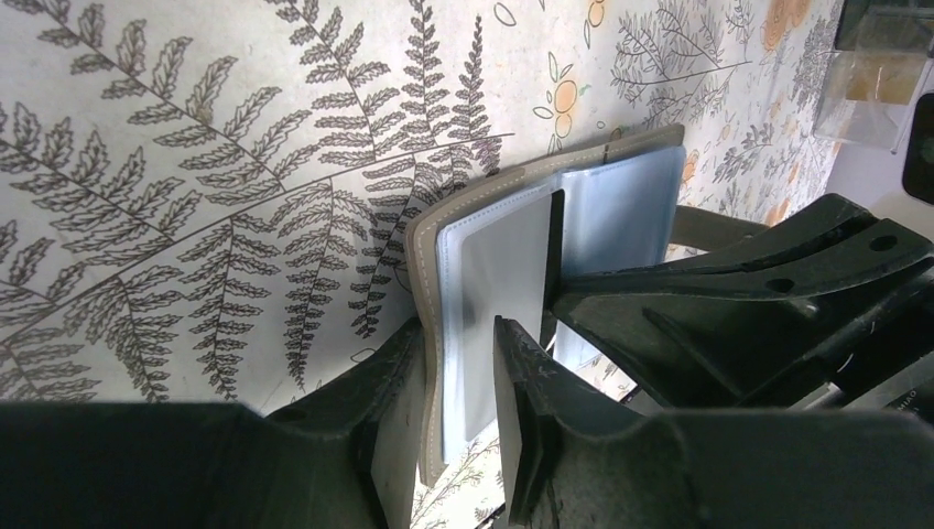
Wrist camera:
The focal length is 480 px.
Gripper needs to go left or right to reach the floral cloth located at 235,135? Left, I think.
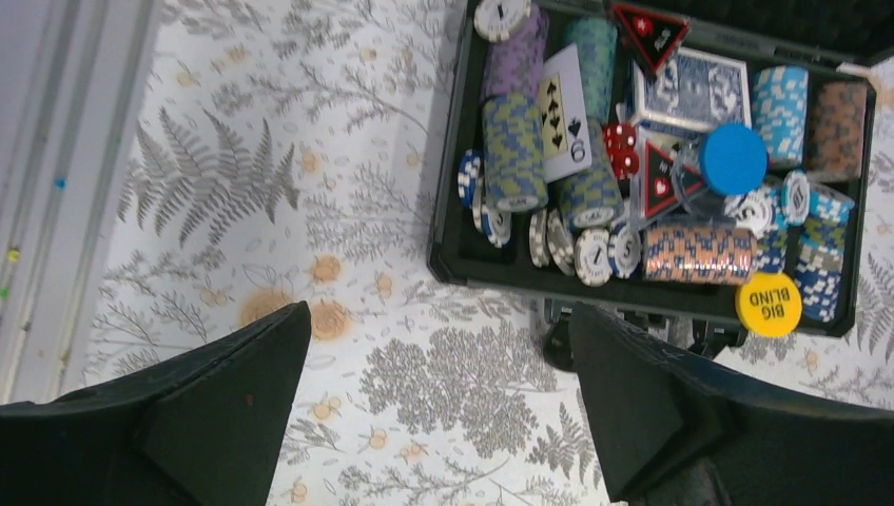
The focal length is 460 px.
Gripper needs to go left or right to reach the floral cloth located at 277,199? Left, I think.
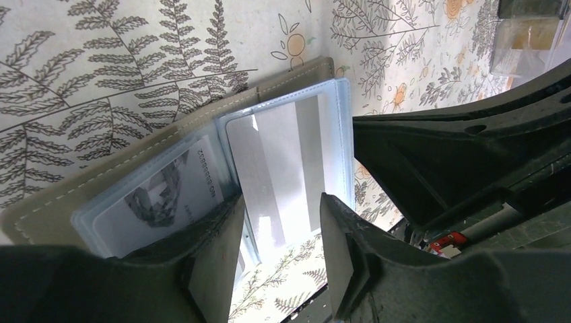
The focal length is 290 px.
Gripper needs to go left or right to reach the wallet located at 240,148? Left, I think.
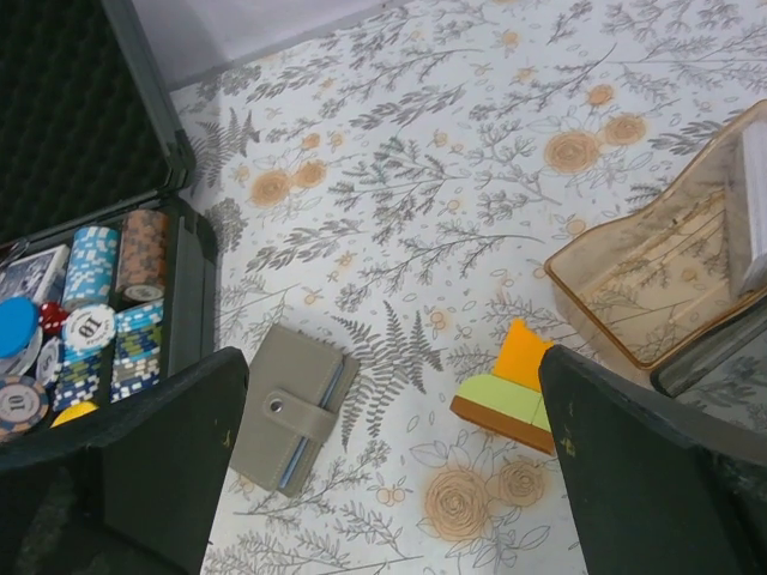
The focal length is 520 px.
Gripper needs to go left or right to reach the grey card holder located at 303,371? Left, I think.
